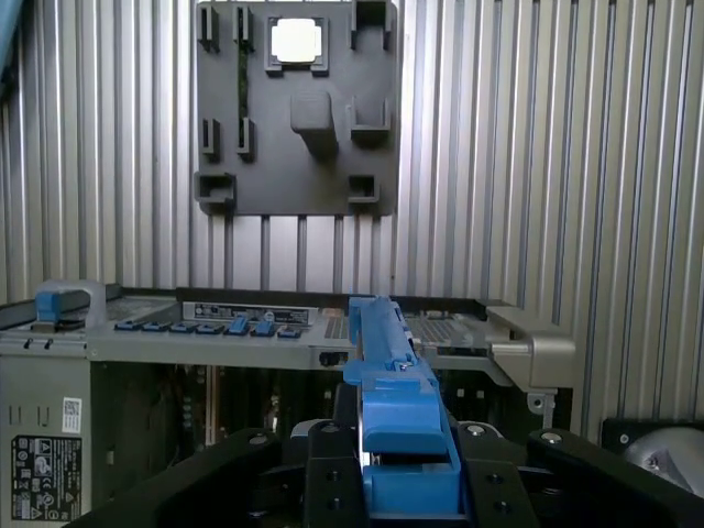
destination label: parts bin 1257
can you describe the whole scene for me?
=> a ribbed metal surface has a dark grey plate with several raised holders and a square silver chip on it. in front of that is an open computer case with blue tabs and labels. a black and blue gripper reaches in from the bottom of the view.
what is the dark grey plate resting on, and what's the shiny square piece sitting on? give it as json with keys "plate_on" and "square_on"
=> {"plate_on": "ribbed metal surface", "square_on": "dark grey plate"}
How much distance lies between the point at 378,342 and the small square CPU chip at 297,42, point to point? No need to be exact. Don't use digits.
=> three hundred eighty millimetres
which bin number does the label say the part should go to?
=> it should go to bin 1257.
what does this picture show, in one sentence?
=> it shows a robot gripper's view of an open computer case and a grey plate with a chip on it, all on a ribbed metal surface.
